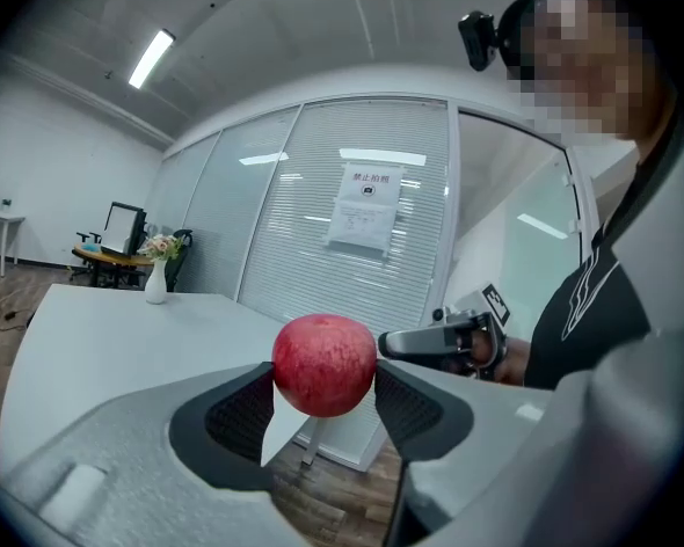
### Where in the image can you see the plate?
This photo doesn't show any plate.

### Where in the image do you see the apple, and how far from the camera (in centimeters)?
(325, 364), 9 centimeters

